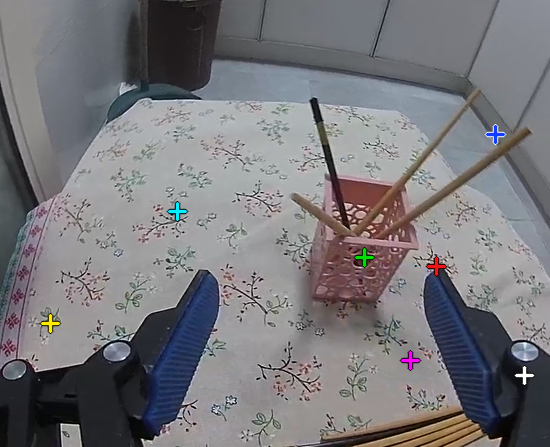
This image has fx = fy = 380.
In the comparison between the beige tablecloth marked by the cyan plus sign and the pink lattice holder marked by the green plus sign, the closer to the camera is the pink lattice holder.
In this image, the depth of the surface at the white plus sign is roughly 6.6 centimetres.
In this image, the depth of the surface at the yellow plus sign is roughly 30.7 centimetres.
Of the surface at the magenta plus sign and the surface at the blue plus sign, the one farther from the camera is the surface at the blue plus sign.
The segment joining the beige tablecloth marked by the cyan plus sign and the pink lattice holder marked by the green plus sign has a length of 21.8 centimetres.
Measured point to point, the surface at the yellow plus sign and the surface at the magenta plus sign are 34.2 centimetres apart.
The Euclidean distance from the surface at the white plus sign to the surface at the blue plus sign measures 130.5 centimetres.
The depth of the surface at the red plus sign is 40.9 centimetres.
